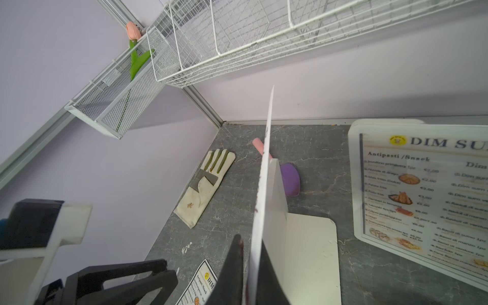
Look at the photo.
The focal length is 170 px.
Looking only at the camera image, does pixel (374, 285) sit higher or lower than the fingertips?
lower
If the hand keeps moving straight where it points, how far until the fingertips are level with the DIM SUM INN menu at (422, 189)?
82 millimetres
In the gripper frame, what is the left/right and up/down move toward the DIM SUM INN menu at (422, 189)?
right by 186 millimetres / down by 30 millimetres
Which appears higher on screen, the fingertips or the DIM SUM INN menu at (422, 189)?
the DIM SUM INN menu at (422, 189)
